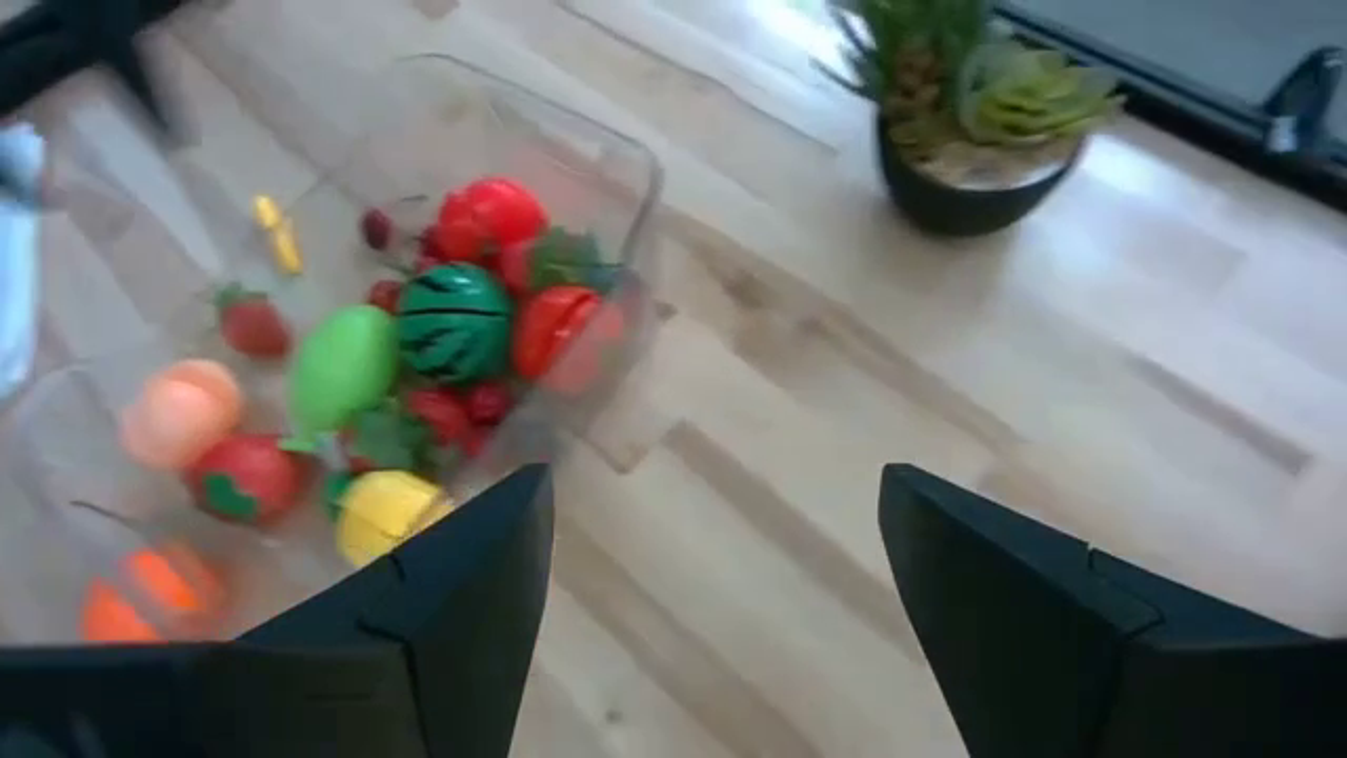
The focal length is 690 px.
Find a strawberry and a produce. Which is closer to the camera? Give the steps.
Strawberry: at (255, 329), depth ≈ 38.4 cm
Produce: at (344, 369), depth ≈ 33.5 cm
Depths: 33.5 < 38.4
Answer: produce
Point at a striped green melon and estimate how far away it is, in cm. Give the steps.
Location: (455, 308)
Endpoints: (455, 264), (455, 384)
Size in the image = 384 - 264 = 120 px
Actual size ≈ 6.0 cm
Distance = focal length × actual size / size in the image = 690 × 6.0 / 120 = 34.5 cm
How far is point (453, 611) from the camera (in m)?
0.066
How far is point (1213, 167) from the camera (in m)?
0.381
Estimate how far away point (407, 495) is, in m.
0.303
